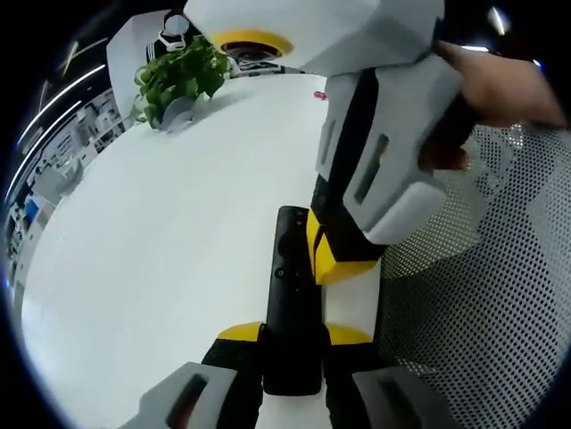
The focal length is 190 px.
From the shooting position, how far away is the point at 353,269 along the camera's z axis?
10.0 centimetres

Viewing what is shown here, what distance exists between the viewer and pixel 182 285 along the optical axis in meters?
0.141

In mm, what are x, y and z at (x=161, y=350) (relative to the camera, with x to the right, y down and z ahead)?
(-114, 106, 105)

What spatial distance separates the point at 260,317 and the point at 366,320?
0.081 meters

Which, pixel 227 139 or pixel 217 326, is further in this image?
pixel 227 139

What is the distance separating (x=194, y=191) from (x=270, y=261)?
0.453 ft

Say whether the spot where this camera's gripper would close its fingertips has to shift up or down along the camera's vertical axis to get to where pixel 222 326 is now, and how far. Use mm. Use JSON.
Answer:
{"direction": "down", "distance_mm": 26}

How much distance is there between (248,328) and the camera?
0.095 m

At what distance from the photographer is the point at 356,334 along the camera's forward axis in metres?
0.086

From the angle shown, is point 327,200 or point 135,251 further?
point 135,251

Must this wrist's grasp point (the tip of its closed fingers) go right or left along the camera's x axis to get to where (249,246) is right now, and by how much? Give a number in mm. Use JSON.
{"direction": "left", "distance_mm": 38}

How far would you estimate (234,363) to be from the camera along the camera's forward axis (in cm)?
6.5

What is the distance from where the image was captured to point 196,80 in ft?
1.289

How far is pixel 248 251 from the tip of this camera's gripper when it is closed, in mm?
60

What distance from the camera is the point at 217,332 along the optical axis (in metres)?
0.121

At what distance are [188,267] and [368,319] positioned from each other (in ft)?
0.527

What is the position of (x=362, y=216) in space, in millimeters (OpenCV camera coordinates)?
(26, -4, 70)

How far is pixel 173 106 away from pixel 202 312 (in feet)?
1.658

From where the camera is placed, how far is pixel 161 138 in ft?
1.086

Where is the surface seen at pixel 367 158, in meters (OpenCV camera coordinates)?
(0.028, -0.026, 0.066)

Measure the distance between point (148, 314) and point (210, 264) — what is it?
0.083 meters

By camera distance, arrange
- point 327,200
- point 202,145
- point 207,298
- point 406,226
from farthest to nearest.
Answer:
point 202,145 → point 207,298 → point 327,200 → point 406,226

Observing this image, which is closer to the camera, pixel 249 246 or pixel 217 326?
pixel 217 326

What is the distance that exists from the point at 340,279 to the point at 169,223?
188mm

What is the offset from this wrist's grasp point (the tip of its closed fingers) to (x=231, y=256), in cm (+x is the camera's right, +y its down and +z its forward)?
(-5.3, -2.5, 3.5)

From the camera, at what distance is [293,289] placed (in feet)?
0.394

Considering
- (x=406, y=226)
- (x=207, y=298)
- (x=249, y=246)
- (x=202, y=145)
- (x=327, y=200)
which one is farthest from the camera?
(x=202, y=145)
